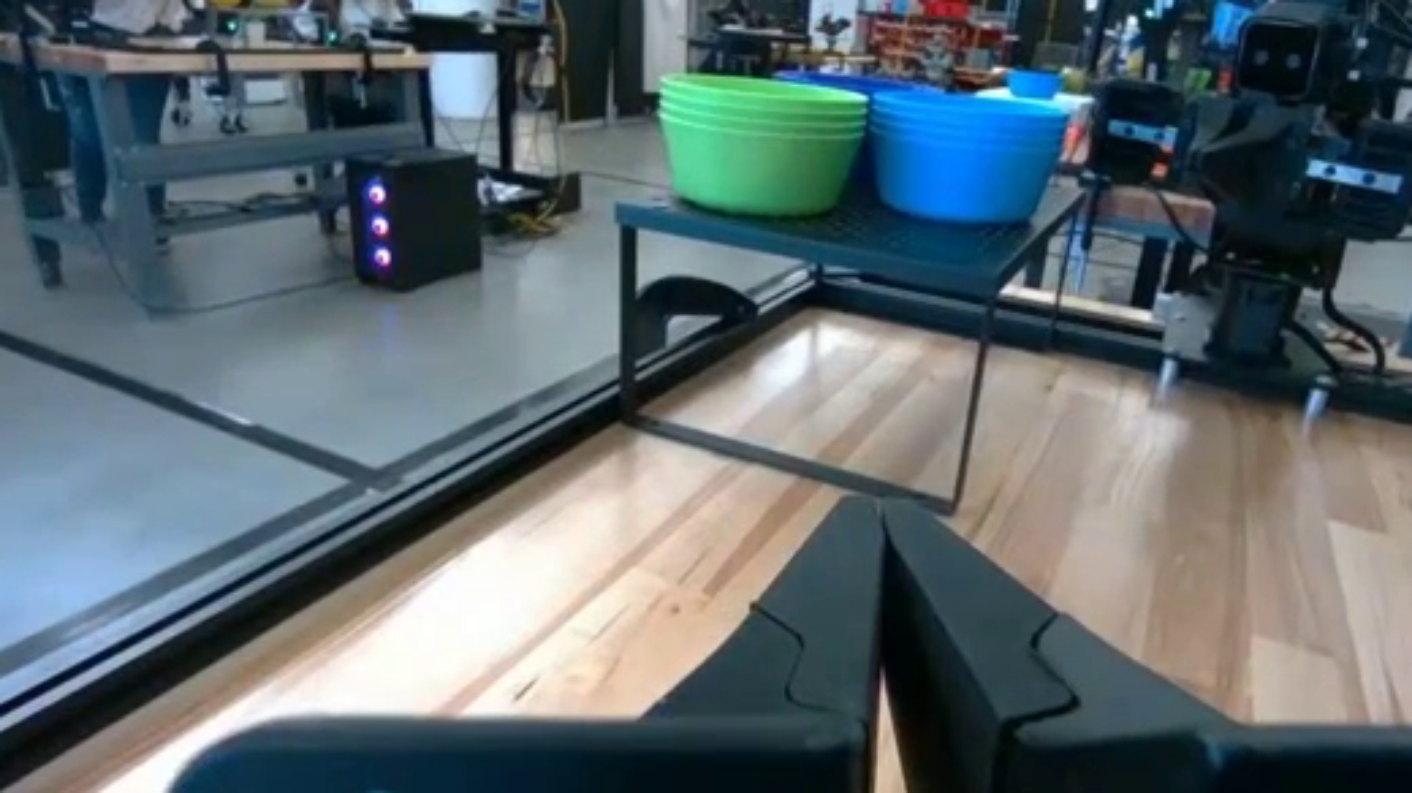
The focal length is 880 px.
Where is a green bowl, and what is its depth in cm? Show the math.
Position in the image: (758, 172)
Opposite edges: (670, 161), (846, 176)
Apparent size = √((846 - 670)² + (176 - 161)²) = 177 px
Actual size ≈ 9.9 cm
Depth = focal length × actual size / apparent size = 880 × 9.9 / 177 = 49.2 cm
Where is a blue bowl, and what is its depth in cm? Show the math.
Position in the image: (962, 183)
Opposite edges: (878, 174), (1043, 187)
Apparent size = √((1043 - 878)² + (187 - 174)²) = 166 px
Actual size ≈ 9.7 cm
Depth = focal length × actual size / apparent size = 880 × 9.7 / 166 = 51.4 cm
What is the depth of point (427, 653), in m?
0.335
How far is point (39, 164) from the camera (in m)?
3.055
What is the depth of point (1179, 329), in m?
0.719
